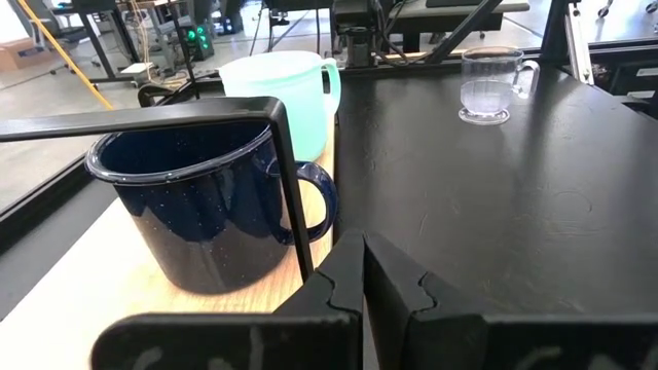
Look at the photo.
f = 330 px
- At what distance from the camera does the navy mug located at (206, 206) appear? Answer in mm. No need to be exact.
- 178 mm
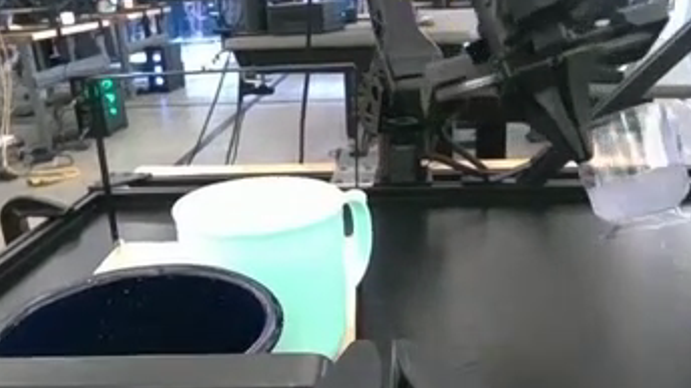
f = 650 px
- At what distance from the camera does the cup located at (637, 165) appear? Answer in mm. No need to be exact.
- 459 mm
